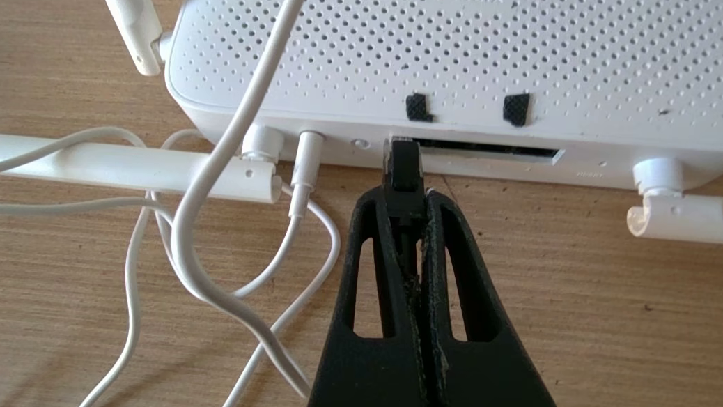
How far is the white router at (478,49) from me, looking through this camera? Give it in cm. 15.9 cm
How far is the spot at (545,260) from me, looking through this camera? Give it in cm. 17.3 cm
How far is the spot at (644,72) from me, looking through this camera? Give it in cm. 15.2 cm
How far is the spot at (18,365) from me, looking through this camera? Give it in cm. 17.3 cm
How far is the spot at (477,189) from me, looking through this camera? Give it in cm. 18.5 cm
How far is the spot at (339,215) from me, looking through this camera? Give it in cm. 18.5 cm
